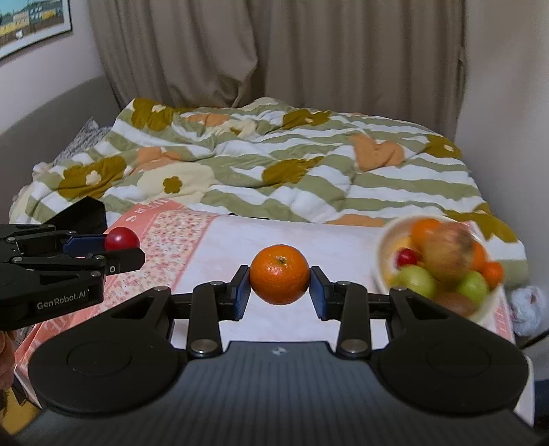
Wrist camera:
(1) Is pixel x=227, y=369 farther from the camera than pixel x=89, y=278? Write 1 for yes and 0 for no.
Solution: 0
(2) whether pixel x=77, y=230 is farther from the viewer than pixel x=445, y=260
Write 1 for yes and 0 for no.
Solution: 1
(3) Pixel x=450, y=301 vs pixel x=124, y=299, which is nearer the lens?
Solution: pixel x=450, y=301
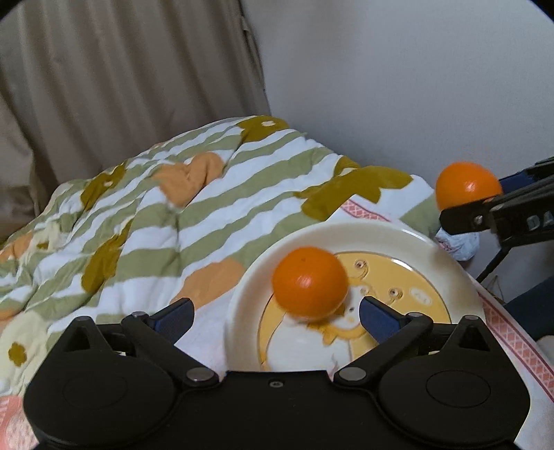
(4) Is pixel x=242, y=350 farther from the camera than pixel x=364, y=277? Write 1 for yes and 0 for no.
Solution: 0
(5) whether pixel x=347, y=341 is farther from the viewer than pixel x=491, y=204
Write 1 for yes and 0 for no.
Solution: 1
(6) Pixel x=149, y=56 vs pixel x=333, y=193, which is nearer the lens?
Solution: pixel x=333, y=193
